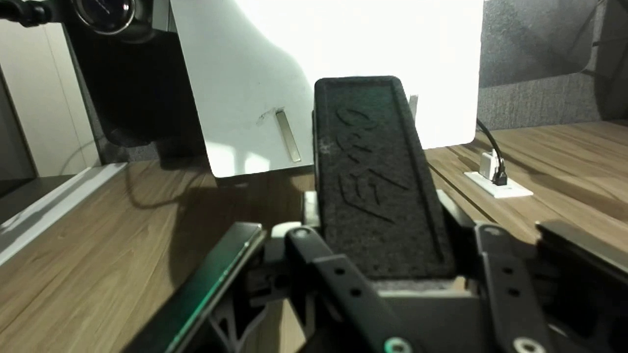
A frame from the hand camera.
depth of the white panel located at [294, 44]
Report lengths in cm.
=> 36.8 cm.
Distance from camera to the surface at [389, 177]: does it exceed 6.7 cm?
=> Yes.
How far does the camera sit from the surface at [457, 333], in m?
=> 0.082 m.
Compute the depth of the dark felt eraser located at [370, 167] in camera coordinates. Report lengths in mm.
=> 155 mm.
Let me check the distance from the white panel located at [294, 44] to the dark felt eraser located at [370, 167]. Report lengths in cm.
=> 25.4 cm.
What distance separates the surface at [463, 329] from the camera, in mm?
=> 84 mm.
